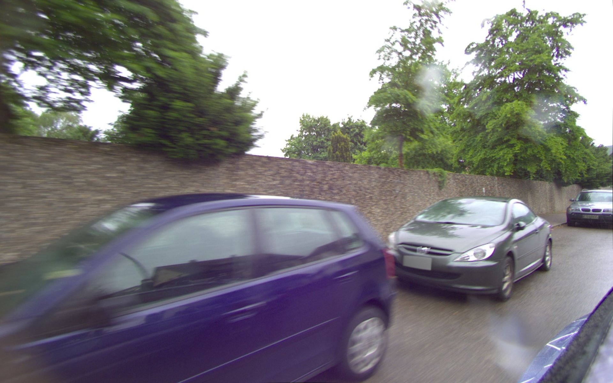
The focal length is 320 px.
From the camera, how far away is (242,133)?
6415 mm

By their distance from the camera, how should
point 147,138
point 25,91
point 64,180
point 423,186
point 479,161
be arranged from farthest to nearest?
1. point 479,161
2. point 423,186
3. point 25,91
4. point 147,138
5. point 64,180

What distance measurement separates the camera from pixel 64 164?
4582mm

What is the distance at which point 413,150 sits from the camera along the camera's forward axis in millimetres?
13537

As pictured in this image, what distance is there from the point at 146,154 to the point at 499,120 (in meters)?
17.3

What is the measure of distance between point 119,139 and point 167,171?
877 millimetres

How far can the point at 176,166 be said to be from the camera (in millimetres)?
5611

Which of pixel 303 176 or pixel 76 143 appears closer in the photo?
pixel 76 143

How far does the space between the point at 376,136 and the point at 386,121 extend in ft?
6.42

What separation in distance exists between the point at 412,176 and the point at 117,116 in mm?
8714

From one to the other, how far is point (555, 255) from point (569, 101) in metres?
15.7

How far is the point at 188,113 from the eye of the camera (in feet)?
16.4

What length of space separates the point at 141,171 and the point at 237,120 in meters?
1.83

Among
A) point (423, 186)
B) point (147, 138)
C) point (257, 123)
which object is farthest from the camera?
point (423, 186)

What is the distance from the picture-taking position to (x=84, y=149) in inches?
187

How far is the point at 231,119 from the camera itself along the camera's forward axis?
5.57 m

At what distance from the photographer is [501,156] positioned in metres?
16.8

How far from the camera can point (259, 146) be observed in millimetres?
6518

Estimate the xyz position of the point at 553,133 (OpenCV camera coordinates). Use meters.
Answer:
(12.27, -2.57, 15.51)

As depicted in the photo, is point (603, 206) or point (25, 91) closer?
point (25, 91)

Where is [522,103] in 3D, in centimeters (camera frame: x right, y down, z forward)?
(1053, -389, 1519)

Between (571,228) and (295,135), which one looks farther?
(295,135)

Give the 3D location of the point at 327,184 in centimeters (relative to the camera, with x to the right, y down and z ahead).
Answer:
(64, -9, 798)
